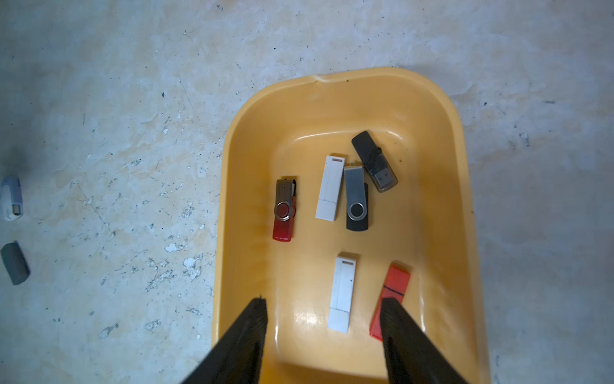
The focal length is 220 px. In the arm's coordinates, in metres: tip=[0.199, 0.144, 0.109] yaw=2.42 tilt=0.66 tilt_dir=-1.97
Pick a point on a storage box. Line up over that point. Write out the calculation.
Storage box: at (331, 109)
Going straight down, the gripper lands at: (345, 270)
Offset right in the picture ~ -0.006 m
Offset up in the picture ~ 0.127 m
Picture right, in the arm's axes = (cos(yaw), sin(yaw)) = (cos(2.42), sin(2.42)) = (-0.751, 0.661)
Picture up, in the arm's axes = (-sin(yaw), cos(yaw)) = (-0.661, -0.751)
Move = offset right * picture right + offset up * picture up = -0.006 * (-0.751, 0.661) + 0.127 * (-0.661, -0.751) = (-0.079, -0.099) m
Goal = tip + move = (0.199, 0.144) + (-0.079, -0.099) = (0.120, 0.045) m
Distance to move = sqrt((-0.079)**2 + (-0.099)**2) = 0.127 m
Already lined up (within 0.02 m)? 0.127 >= 0.02, so no
